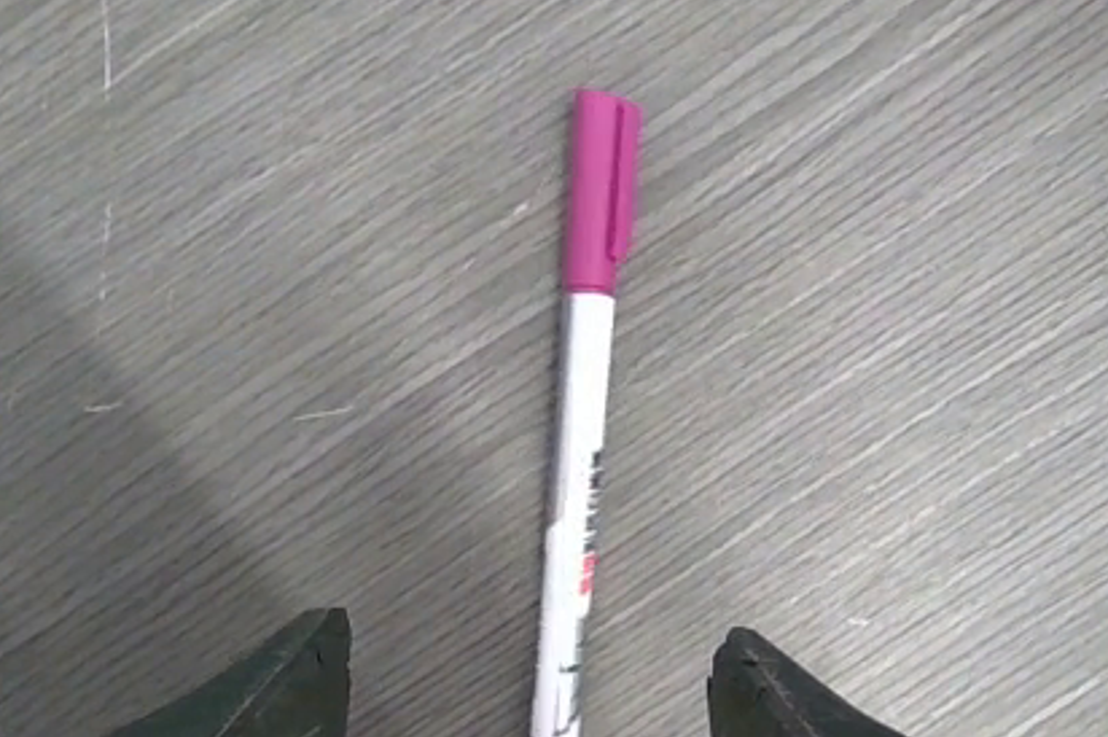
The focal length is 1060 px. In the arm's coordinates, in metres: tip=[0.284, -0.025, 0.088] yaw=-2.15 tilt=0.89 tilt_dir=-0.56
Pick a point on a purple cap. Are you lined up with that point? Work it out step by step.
Purple cap: at (603, 138)
Going straight down, the gripper lands at: (540, 612)
Error right in the image ≈ 0.013 m
Error up in the image ≈ 0.098 m
Image right, in the arm's axes = (cos(yaw), sin(yaw)) = (cos(-2.15), sin(-2.15)) = (-0.547, -0.837)
Image up, in the arm's axes = (-sin(yaw), cos(yaw)) = (0.837, -0.547)
Move = error right * image right + error up * image up = 0.013 * (-0.547, -0.837) + 0.098 * (0.837, -0.547) = (0.075, -0.064) m
New position = tip + move = (0.284, -0.025) + (0.075, -0.064) = (0.359, -0.089) m
Length of the move = sqrt(0.075^2 + (-0.064)^2) = 0.099 m
Lined up (within 0.02 m)? 0.099 >= 0.02, so no
